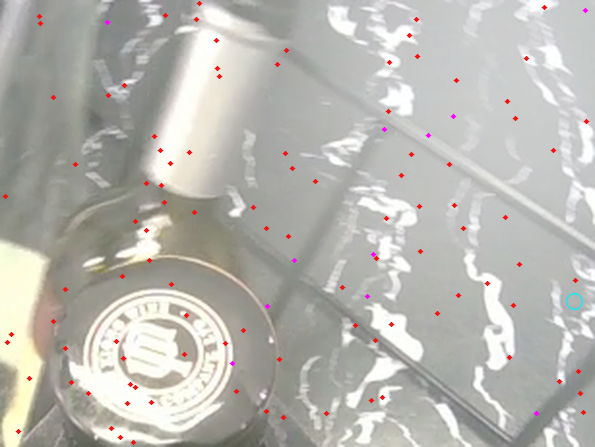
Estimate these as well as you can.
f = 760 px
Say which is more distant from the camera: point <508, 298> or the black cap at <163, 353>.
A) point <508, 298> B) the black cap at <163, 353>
A
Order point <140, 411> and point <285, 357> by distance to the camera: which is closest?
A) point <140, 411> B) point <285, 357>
A
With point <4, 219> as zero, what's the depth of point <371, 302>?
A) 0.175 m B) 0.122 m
B
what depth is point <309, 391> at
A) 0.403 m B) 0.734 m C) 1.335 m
A
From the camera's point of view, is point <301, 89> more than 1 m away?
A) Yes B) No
B
